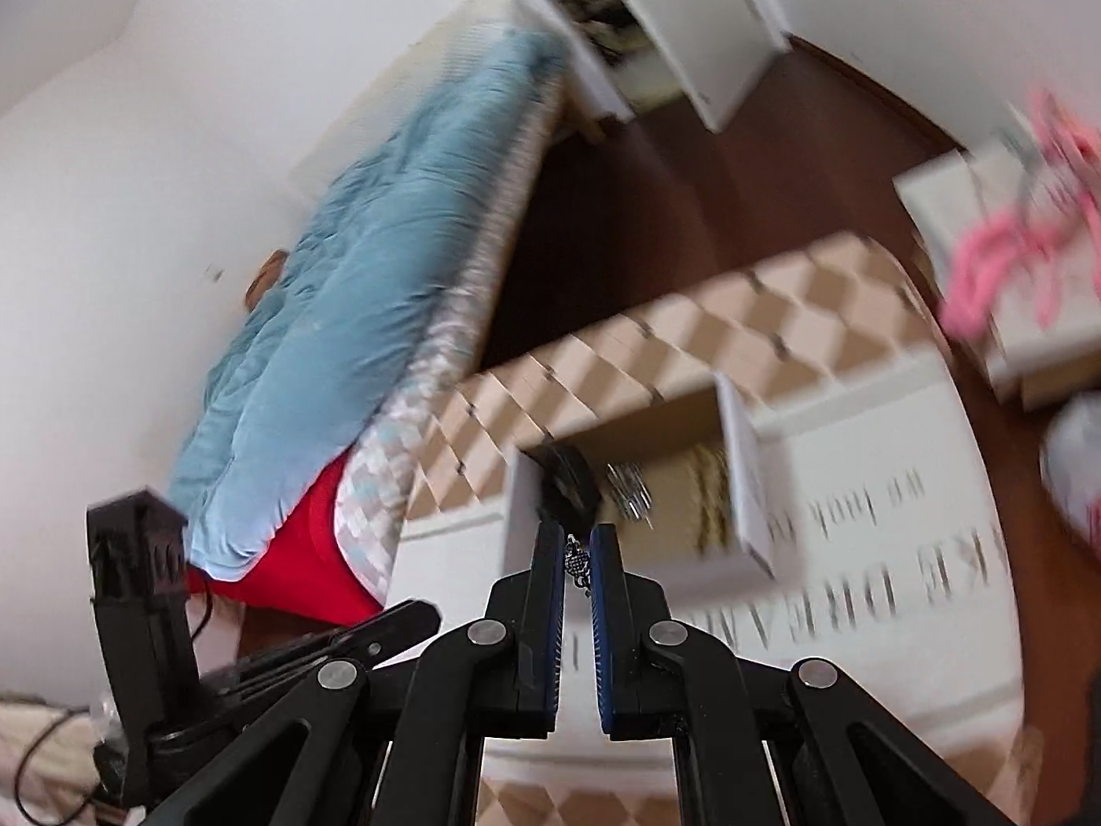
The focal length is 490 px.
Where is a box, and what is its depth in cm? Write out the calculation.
Pixel: (668, 436)
Opposite edges: (644, 407), (721, 595)
Apparent span = √((721 − 644)² + (595 − 407)²) = 203 px
Physical span ≈ 14.3 cm
Distance = focal length × physical span ÷ apparent span = 490 × 14.3 ÷ 203 = 34.5 cm
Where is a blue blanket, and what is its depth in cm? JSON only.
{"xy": [324, 348], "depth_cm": 63.4}
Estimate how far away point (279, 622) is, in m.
1.411
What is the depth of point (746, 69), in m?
1.537
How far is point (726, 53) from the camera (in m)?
1.439
